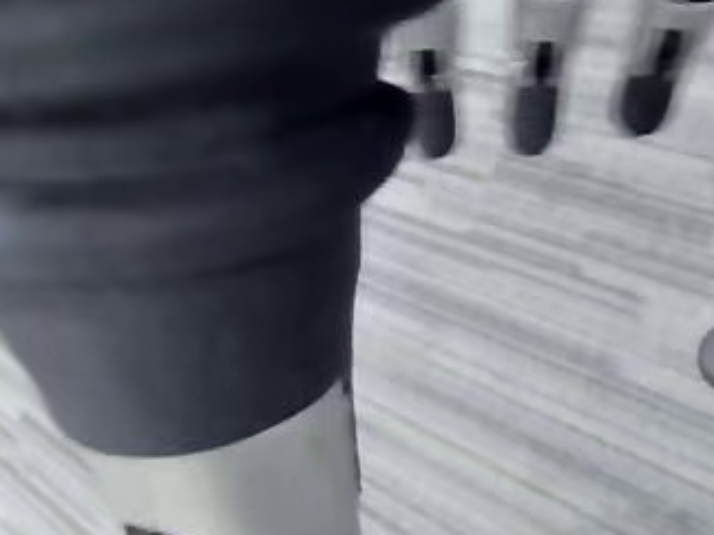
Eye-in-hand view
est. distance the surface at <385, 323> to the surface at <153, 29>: 0.642 m.
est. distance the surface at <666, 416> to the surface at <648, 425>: 0.016 m.
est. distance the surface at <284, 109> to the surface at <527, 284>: 0.572 m.
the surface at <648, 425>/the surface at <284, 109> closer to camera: The surface at <284, 109>.
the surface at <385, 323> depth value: 0.687 m.
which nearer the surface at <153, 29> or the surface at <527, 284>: The surface at <153, 29>.
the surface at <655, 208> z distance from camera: 0.552 m.
